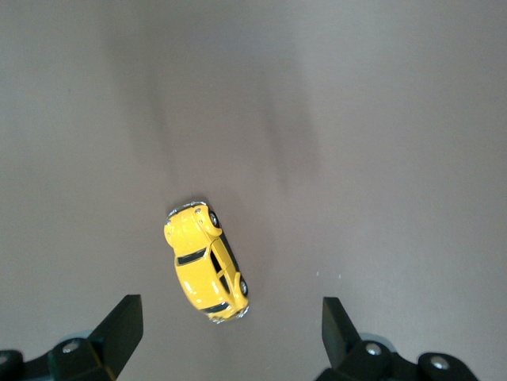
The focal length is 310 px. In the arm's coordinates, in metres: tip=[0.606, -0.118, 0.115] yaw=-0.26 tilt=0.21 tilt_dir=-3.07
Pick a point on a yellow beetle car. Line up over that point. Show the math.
Yellow beetle car: pixel (214, 285)
Going straight down, the gripper lands at: (267, 234)
Offset right in the image ≈ -0.040 m
Offset up in the image ≈ -0.034 m
Image right, in the arm's axes = (cos(yaw), sin(yaw)) = (cos(-0.26), sin(-0.26)) = (0.966, -0.257)
Image up, in the arm's axes = (-sin(yaw), cos(yaw)) = (0.257, 0.966)
Move = offset right × image right + offset up × image up = -0.040 × (0.966, -0.257) + (-0.034) × (0.257, 0.966) = (-0.047, -0.023) m
New position = tip + move = (0.606, -0.118) + (-0.047, -0.023) = (0.559, -0.141) m
Distance to move = √((-0.047)² + (-0.023)²) = 0.052 m
Lined up before the move (within 0.02 m)? 0.052 ≥ 0.02, so no
